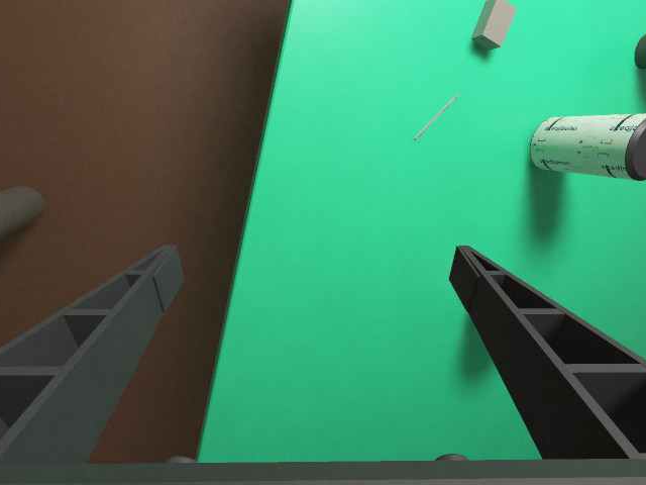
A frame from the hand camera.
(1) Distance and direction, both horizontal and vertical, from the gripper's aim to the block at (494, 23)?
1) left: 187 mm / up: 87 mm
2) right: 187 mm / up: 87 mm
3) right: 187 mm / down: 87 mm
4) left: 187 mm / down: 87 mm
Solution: 2) right: 187 mm / up: 87 mm
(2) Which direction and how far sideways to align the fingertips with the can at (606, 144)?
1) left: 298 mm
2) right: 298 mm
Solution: 2) right: 298 mm
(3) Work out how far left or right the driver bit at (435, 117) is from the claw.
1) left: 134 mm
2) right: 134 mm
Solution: 2) right: 134 mm
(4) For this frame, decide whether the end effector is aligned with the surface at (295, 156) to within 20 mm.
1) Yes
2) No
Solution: 2) No
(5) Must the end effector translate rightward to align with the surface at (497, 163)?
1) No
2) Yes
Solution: 2) Yes
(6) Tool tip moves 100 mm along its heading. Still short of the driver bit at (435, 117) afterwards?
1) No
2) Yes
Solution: 2) Yes
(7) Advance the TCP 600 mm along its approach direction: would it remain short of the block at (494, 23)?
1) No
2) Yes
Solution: 1) No
